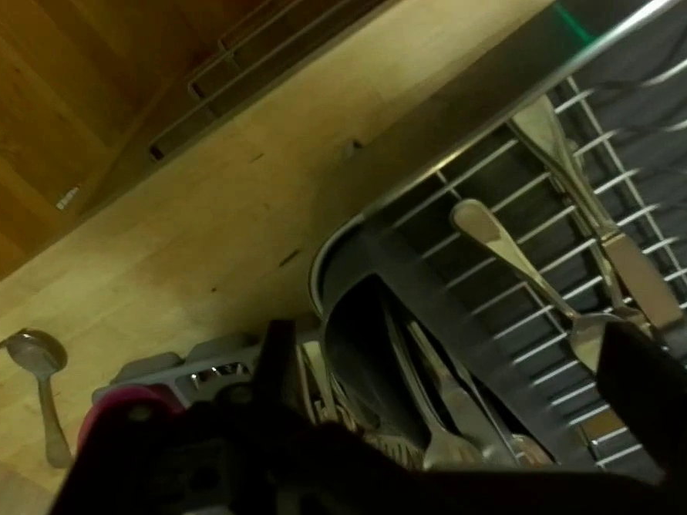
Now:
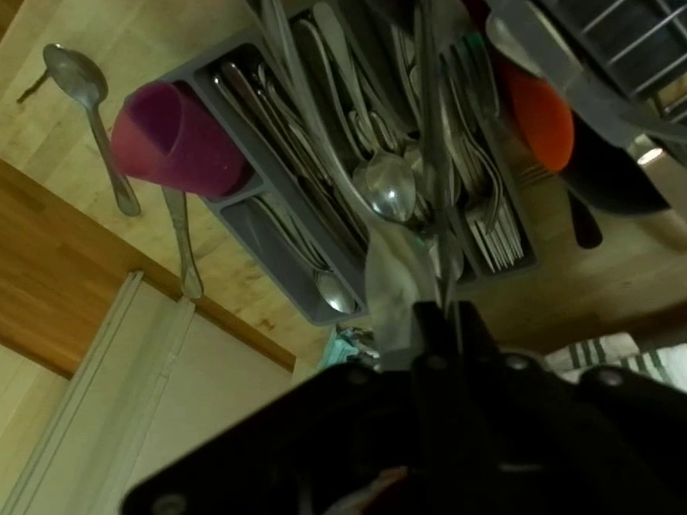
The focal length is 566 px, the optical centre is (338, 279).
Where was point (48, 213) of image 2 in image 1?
out of view
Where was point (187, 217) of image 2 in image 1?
hidden
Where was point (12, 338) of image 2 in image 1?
out of view
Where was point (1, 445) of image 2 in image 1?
out of view
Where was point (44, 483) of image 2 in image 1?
out of view
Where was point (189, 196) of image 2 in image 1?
hidden
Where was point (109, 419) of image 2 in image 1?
out of view
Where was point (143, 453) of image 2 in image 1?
out of view
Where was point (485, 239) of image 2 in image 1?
hidden
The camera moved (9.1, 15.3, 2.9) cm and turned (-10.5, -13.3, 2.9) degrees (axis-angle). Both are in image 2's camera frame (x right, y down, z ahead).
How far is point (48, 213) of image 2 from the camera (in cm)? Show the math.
Match in image 1: out of view, so can't triangulate
Depth by eye ≈ 191.1 cm
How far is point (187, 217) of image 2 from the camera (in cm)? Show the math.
Match in image 1: hidden, so can't triangulate
Depth by eye ≈ 59.1 cm
